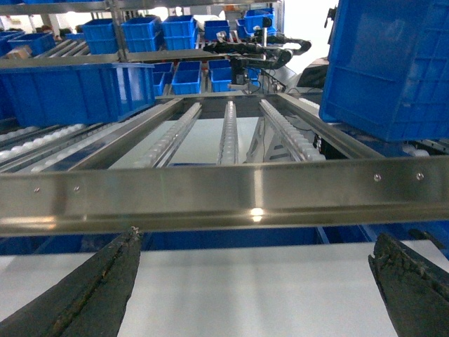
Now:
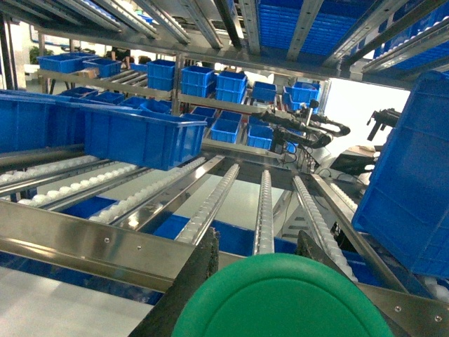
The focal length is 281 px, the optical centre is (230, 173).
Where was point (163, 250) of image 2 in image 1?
[101, 181]
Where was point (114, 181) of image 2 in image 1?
[57, 143]
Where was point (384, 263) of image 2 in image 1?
[359, 142]
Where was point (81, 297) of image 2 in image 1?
[39, 263]
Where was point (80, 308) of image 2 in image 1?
[39, 274]
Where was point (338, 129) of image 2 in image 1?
[298, 46]
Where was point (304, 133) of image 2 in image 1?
[263, 57]
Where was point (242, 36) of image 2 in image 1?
out of view
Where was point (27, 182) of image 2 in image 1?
out of view
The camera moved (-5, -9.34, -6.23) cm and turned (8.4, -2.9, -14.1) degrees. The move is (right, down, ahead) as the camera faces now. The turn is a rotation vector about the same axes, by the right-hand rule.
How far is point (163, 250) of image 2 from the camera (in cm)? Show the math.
In image 1: (101, 181)
Lens distortion: small
With the camera's turn undone = (101, 181) rotated by (-8.4, 2.9, 14.1) degrees = (114, 192)
Disparity in y = 192 - 250 = -58 px
Pixels from centre = 192 - 173 = 19 px
Depth = (focal length * move down - pixels from centre * move ahead) / disparity = (281 * (-9.34) - 19 * (-6.23)) / (-58) = (-2624.54 - (-118.37)) / (-58) = -2506.17 / (-58) = 43.2 cm
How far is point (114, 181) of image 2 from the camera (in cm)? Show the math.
In image 1: (57, 143)
Lens distortion: small
With the camera's turn undone = (57, 143) rotated by (-8.4, 2.9, 14.1) degrees = (85, 146)
Disparity in y = 146 - 181 = -35 px
Pixels from centre = 146 - 173 = -27 px
Depth = (focal length * move down - pixels from centre * move ahead) / disparity = (281 * (-9.34) - (-27) * (-6.23)) / (-35) = (-2624.54 - 168.21) / (-35) = -2792.75 / (-35) = 79.8 cm
